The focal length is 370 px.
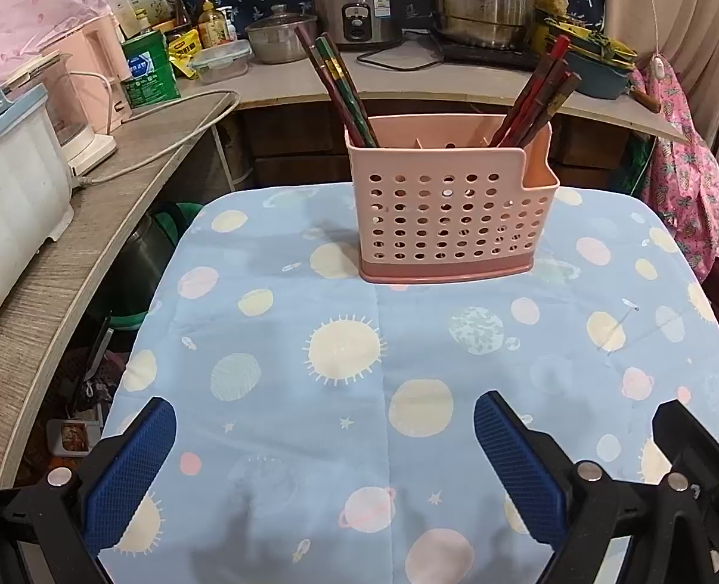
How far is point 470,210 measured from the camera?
0.957ft

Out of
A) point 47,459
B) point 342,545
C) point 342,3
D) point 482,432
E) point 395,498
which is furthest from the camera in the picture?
point 342,3

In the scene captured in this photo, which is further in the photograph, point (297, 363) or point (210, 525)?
point (297, 363)

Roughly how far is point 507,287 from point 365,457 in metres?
0.211

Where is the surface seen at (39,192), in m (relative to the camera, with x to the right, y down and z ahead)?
(-0.354, -0.113, 0.282)

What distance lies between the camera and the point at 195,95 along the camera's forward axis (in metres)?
0.603

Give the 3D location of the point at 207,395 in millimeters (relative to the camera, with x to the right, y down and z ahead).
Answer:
(-128, 90, 285)

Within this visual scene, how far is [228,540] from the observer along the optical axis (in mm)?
209

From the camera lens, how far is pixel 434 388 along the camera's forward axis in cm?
28.3

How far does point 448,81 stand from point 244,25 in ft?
2.754

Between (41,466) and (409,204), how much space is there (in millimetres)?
661

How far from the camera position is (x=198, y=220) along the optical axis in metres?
0.447

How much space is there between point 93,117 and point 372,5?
0.687 meters

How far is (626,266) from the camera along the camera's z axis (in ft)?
1.153

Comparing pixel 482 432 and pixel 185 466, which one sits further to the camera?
pixel 185 466

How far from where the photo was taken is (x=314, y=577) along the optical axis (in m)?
0.194

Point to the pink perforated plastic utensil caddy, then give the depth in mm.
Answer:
(452, 201), 284 mm

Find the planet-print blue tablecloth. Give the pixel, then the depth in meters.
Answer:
(321,379), 0.294 meters

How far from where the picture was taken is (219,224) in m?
0.436
